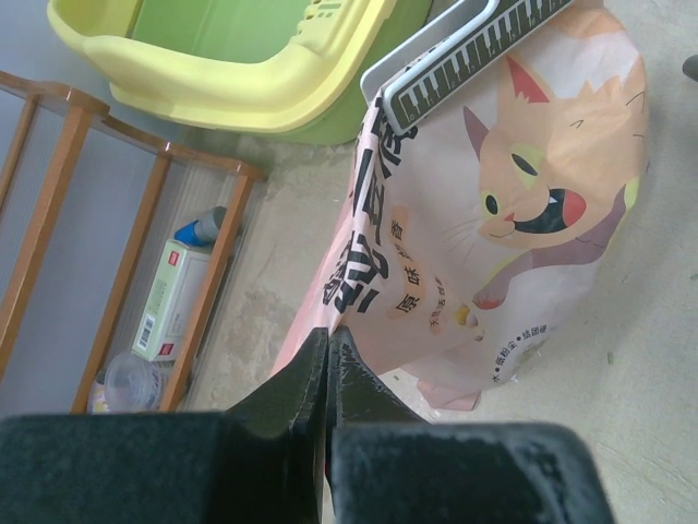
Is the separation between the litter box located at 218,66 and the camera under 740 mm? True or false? true
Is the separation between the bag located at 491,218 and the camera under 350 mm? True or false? true
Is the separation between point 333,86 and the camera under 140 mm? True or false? false
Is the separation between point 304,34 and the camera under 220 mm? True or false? false
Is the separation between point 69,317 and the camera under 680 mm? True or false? true
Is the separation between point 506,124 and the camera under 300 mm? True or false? true
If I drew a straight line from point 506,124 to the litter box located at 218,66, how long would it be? about 224 mm
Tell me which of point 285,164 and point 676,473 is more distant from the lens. point 285,164
